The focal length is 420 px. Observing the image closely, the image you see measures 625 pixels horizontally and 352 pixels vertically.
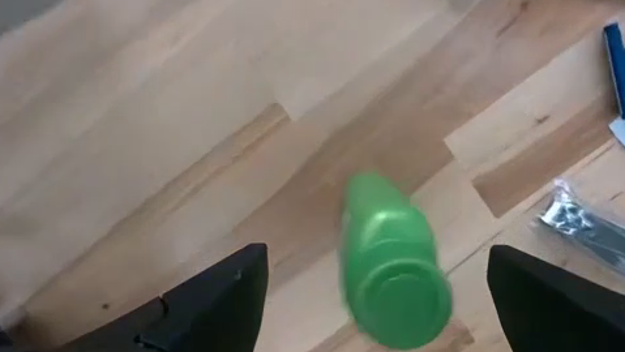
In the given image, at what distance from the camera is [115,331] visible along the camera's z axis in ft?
0.209

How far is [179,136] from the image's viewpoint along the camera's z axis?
0.609ft

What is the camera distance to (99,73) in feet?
0.603

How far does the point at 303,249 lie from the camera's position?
189mm

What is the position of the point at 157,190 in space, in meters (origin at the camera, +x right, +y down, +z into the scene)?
(-0.067, 0.007, 0.189)

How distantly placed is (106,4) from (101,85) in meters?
0.033

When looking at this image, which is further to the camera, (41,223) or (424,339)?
(41,223)

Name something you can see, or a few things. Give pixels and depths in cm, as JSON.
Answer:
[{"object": "upright green bottle", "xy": [393, 270], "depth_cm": 8.9}]

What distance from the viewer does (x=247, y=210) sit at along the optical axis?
0.188m

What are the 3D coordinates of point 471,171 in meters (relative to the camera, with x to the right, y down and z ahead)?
(0.070, -0.002, 0.181)

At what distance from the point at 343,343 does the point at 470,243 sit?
0.245 ft

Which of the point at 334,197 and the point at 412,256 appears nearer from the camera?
the point at 412,256

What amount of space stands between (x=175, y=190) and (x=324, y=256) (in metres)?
0.071

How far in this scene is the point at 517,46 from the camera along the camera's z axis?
0.174 meters

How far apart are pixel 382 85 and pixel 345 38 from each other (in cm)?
2.5

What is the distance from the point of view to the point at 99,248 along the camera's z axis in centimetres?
19.3

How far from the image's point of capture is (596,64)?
0.568ft
